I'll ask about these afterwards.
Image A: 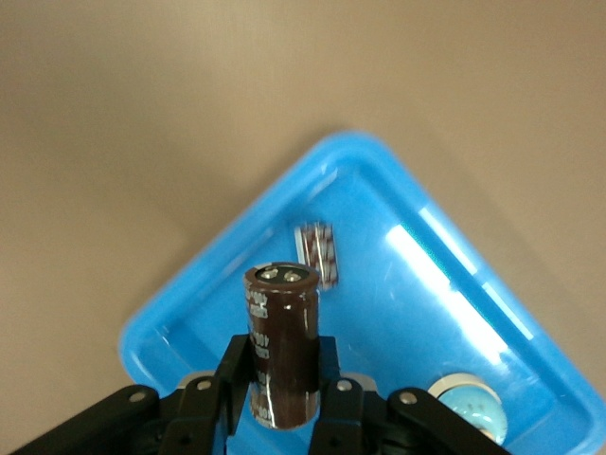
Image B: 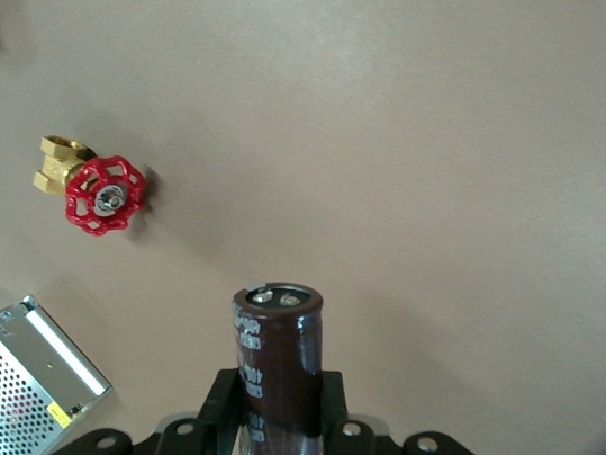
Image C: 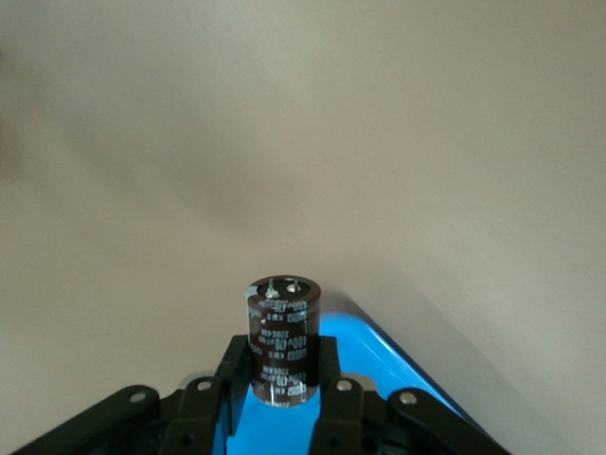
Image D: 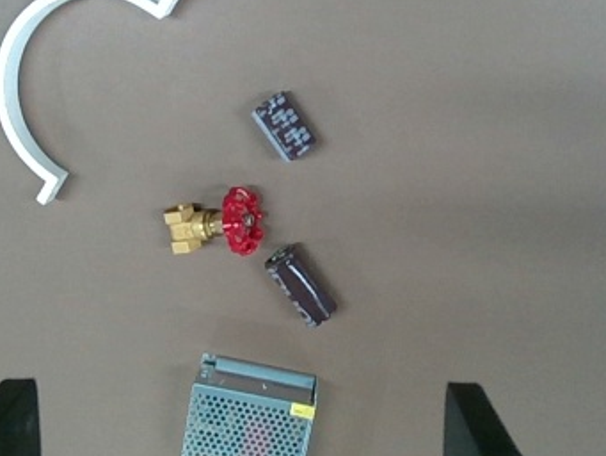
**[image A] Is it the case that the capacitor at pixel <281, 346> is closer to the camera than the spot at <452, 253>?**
Yes

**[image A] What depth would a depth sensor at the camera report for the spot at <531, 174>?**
The depth is 289 millimetres.

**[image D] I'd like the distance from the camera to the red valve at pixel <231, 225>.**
Maybe 506 millimetres.

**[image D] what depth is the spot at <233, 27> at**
Its depth is about 509 millimetres.

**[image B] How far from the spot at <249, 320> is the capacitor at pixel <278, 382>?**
~22 millimetres

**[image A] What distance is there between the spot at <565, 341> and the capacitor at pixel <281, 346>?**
The distance is about 292 millimetres.

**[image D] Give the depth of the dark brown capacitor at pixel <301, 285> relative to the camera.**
Around 545 millimetres.

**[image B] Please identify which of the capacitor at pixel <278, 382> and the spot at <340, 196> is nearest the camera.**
That would be the capacitor at pixel <278, 382>.

